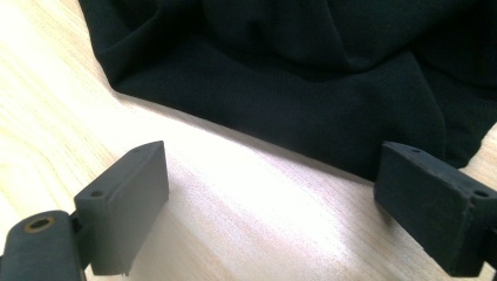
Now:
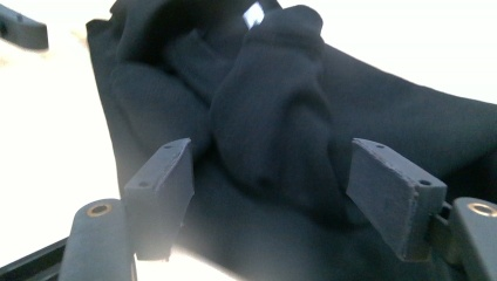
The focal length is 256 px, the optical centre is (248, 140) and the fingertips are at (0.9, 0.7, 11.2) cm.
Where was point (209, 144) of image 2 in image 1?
[194, 6]
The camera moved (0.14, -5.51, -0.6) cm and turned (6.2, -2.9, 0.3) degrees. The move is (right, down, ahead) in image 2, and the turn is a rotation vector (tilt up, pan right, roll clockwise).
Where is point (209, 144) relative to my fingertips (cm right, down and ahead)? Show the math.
In image 1: (194, 6)
Lens distortion: small
Corrected for the turn = (194, 6) rotated by (-6.2, 2.9, -0.3) degrees = (209, 41)
Parallax in y = 41 - 144 = -103 px
Pixels from centre = 41 - 140 = -99 px
Depth = (focal length * move down - pixels from centre * move ahead) / parallax = (256 * (-5.51) - (-99) * (-0.6)) / (-103) = (-1410.56 - 59.4) / (-103) = -1469.96 / (-103) = 14.3 cm
Right of the camera = (x - centre x) * depth / focal length = (209 - 248) * 14.3 / 256 = -2.2 cm
Down from the camera = (y - centre y) * depth / focal length = (144 - 140) * 14.3 / 256 = 0.2 cm
From the fingertips = (right, down, depth) - fingertips = (-2.2, 0.2, 14.3) - (0.9, 0.7, 11.2) = (-3.1, -0.5, 3.1) cm
If I closed now, would that point be between the fingertips? no
